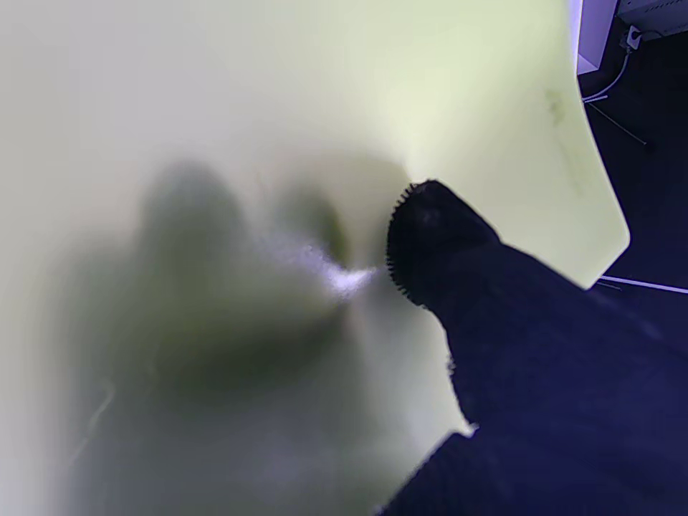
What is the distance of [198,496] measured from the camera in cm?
7.6

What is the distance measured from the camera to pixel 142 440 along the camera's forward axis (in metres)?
0.071

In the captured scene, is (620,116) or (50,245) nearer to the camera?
(50,245)

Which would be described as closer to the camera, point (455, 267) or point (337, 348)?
point (455, 267)

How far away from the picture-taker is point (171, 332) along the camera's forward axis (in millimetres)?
74

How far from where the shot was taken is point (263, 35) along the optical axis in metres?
0.078

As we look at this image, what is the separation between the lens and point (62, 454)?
64 mm

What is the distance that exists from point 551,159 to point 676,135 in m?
2.449

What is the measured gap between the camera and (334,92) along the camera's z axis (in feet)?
0.298

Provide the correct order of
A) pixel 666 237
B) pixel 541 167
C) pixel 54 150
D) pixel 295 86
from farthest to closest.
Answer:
pixel 666 237
pixel 541 167
pixel 295 86
pixel 54 150

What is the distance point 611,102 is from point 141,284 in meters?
2.337

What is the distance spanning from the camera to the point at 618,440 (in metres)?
0.052

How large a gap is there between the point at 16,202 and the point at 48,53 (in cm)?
2.4

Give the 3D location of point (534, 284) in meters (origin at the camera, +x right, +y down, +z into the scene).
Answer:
(0.029, 0.004, 0.064)

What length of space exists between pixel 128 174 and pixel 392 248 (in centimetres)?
6.2

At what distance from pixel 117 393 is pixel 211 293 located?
25 mm

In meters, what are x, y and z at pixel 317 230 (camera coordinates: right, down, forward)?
(-0.007, -0.006, 0.093)

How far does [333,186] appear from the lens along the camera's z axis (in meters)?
0.094

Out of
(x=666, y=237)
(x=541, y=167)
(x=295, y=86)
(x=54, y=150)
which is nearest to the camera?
(x=54, y=150)

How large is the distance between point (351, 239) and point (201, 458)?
2.32 inches

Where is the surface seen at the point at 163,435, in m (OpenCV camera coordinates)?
(-0.035, 0.035, 0.073)

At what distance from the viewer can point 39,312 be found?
0.061 meters

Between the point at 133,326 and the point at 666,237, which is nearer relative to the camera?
the point at 133,326
